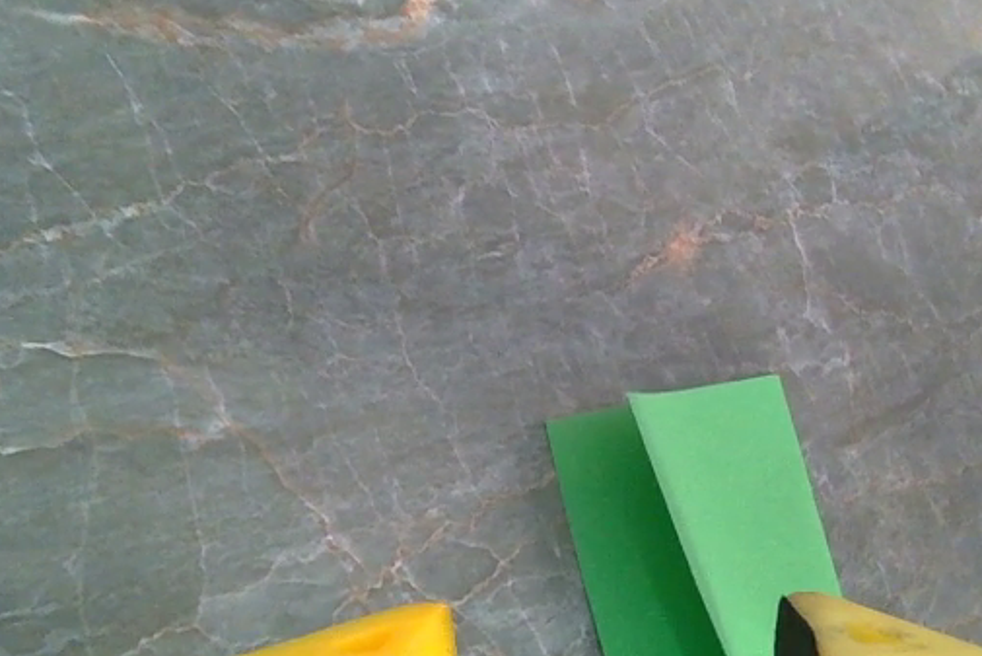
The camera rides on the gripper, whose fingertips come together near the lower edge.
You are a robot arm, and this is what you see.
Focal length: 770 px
Prompt: How much approach distance remains between the fingertips and the folded paper at (691, 547)?
Response: 11.3 centimetres

Prompt: lateral offset of the folded paper at (691, 547) from the gripper fingers?
Response: right 2.4 centimetres

